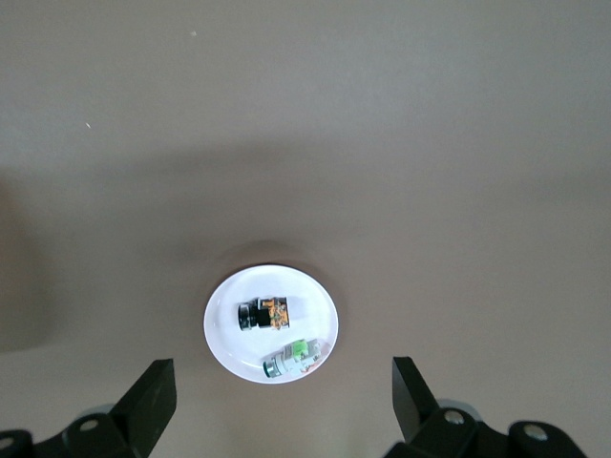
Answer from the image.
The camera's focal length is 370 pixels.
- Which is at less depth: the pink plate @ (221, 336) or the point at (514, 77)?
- Looks like the point at (514, 77).
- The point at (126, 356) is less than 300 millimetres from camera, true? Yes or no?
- No.
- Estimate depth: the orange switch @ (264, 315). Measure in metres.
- About 0.487 metres from the camera.
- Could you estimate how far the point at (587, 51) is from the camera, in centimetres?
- The point at (587, 51) sits about 43.9 centimetres away.
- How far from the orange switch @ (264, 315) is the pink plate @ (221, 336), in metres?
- Roughly 0.083 metres.
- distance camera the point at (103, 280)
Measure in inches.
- The depth is 19.6 inches.
